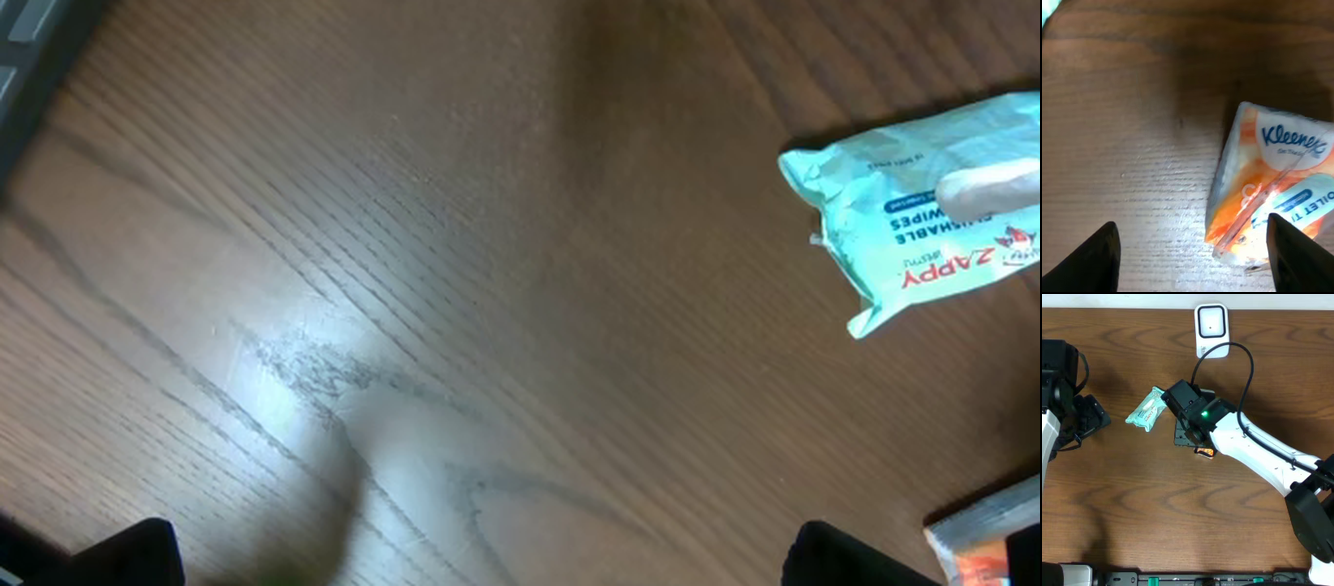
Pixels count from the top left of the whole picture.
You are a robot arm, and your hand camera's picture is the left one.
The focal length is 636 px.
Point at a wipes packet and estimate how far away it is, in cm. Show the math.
Location: (955, 194)
Opposite edges: (940, 115), (990, 283)
Size in pixels = sqrt((990 - 940)^2 + (283 - 115)^2) = 175 px
Real size: about 6.9 cm
Distance from the camera = focal length * real size / size in pixels = 636 * 6.9 / 175 = 25.1 cm
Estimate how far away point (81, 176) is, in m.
0.277
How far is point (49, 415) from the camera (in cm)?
30.8
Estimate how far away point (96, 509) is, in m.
0.322
